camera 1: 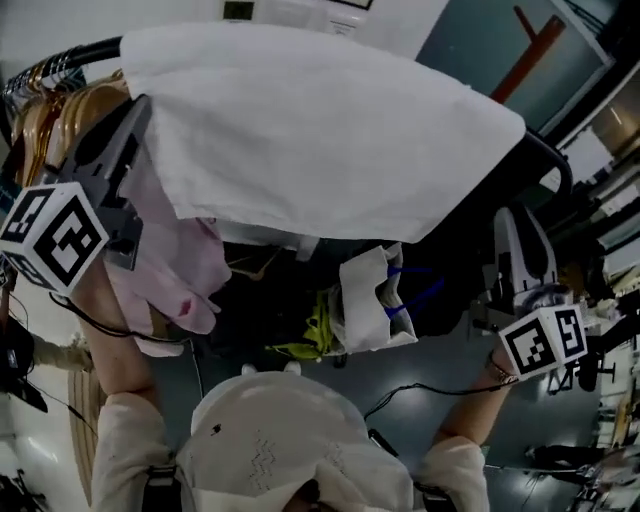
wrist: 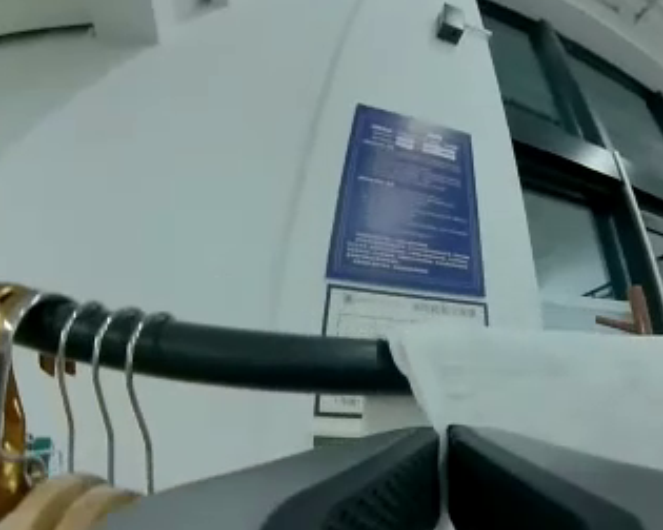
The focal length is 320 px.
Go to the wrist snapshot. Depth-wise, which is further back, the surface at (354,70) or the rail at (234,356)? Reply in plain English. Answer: The surface at (354,70) is the more distant one.
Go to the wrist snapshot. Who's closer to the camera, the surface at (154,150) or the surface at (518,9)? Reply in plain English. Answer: That's the surface at (154,150).
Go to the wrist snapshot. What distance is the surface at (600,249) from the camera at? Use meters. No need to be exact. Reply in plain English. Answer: Close to 1.19 m.
